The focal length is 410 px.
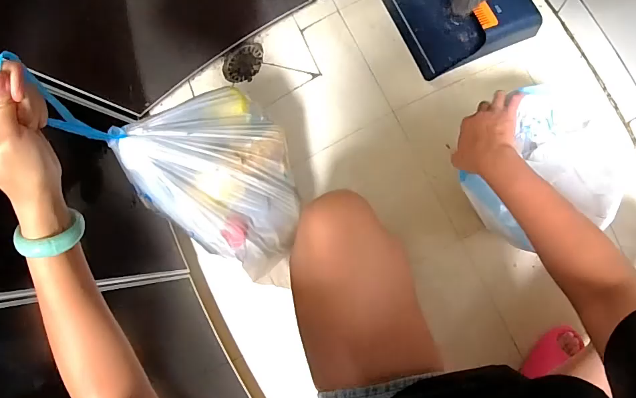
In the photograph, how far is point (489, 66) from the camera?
30.83 inches

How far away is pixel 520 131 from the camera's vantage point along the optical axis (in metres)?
0.612

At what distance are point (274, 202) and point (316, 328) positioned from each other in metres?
0.194

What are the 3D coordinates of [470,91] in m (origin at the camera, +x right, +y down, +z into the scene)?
(0.302, -0.231, 0.790)

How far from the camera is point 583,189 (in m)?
0.514

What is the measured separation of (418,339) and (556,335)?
36.7cm

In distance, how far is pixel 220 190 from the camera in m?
0.490

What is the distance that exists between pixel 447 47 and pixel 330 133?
0.309m

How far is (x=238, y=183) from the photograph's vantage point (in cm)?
51.2

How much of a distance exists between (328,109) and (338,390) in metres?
0.582

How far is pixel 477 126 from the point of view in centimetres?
50.3

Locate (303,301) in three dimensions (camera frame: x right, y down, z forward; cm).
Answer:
(-2.1, 12.4, 49.7)

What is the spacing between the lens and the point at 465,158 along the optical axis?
0.505 m

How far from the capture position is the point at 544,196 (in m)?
0.395

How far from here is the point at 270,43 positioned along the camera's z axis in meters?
0.942

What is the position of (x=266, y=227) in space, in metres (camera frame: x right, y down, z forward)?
(-0.075, 0.039, 0.593)
